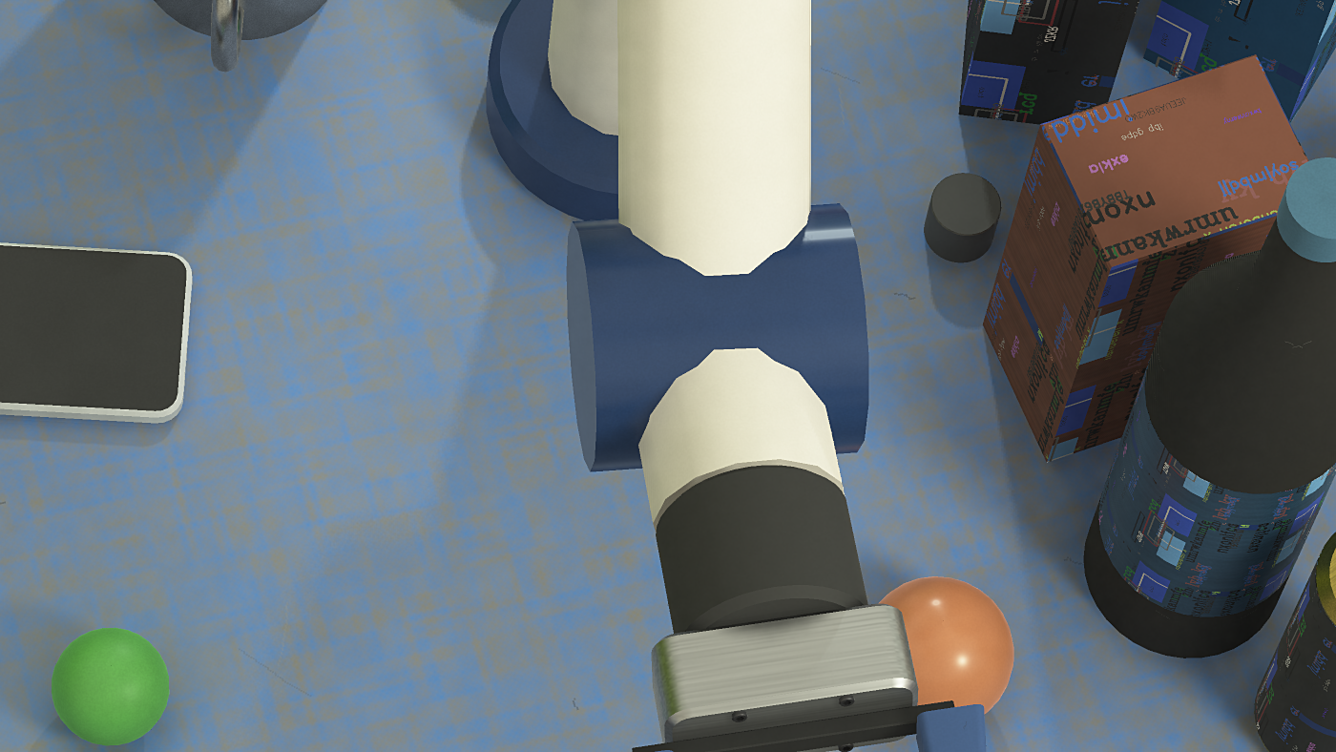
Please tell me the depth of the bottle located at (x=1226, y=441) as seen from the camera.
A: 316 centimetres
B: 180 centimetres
B

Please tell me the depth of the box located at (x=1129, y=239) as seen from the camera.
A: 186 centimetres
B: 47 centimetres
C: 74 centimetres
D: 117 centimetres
A

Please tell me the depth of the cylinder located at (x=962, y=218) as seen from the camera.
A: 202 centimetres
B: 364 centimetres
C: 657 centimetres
A

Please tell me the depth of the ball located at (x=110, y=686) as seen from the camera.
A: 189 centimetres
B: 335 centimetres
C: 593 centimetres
A

